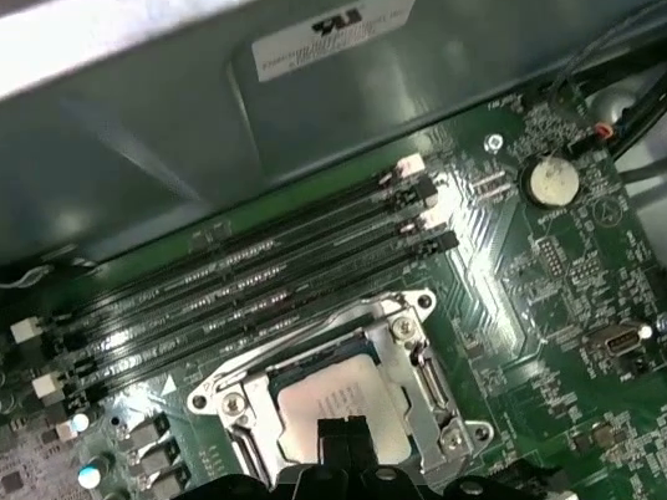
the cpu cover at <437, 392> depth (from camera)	19cm
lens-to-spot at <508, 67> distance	17cm
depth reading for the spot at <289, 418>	18cm
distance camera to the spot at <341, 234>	19cm
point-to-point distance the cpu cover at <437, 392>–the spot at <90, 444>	13cm
